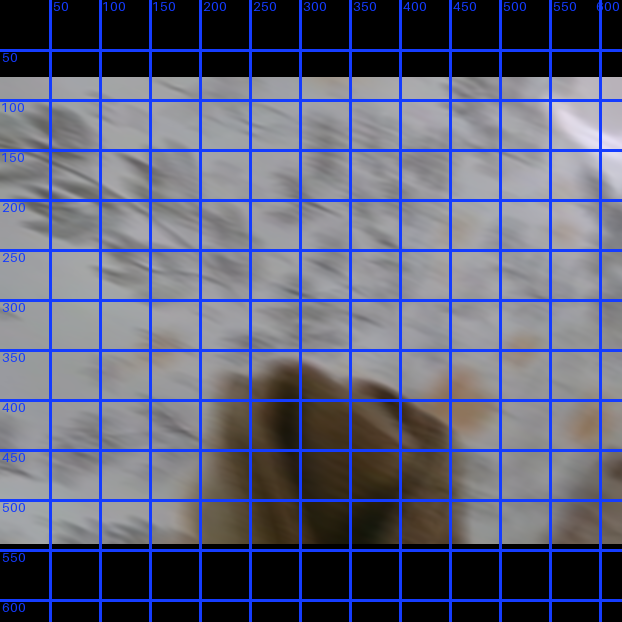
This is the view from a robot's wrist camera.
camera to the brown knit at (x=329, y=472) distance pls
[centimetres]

9.2 cm.

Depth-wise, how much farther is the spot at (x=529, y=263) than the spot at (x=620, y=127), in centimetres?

8.0 cm.

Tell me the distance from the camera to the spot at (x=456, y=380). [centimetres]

40.8 cm.

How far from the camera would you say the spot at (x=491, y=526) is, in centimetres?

57.6 cm.

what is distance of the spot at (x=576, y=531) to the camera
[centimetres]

75.2 cm.

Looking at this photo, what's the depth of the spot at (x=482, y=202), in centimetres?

33.4 cm.

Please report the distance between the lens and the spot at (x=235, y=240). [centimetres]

24.8 cm.

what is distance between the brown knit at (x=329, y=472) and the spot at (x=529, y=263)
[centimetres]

31.9 cm.

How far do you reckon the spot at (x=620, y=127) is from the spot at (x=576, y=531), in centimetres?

51.1 cm.

